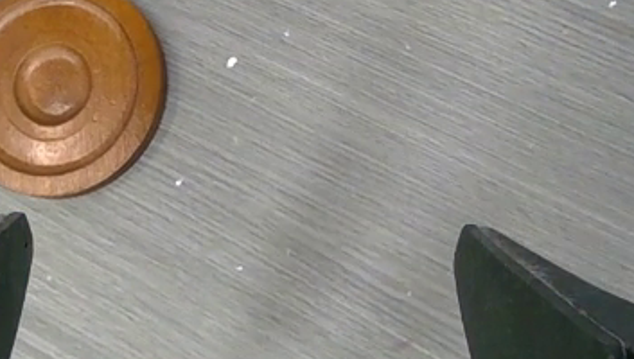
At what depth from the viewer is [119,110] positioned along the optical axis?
35.9 cm

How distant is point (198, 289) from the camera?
1.170 ft

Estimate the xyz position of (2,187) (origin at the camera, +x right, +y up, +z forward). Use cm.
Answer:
(-15.5, -0.4, 37.0)

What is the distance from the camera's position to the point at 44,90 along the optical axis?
365 millimetres

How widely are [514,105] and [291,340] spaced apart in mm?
144

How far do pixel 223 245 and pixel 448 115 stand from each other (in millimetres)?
118

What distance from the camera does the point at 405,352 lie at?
13.61 inches

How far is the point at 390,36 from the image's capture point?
36.0 cm

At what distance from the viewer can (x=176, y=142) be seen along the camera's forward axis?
1.196ft

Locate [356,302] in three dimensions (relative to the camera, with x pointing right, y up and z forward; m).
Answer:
(0.017, -0.054, 0.349)

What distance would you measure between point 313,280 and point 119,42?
145mm

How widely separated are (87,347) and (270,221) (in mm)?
105

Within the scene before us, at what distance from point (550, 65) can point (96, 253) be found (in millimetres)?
226

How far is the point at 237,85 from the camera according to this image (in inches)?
14.36

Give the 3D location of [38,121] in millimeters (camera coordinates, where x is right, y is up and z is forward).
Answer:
(-135, 28, 364)

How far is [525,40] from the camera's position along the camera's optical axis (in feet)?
1.16

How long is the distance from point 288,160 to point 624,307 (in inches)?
10.26

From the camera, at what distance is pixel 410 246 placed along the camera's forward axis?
0.35 m
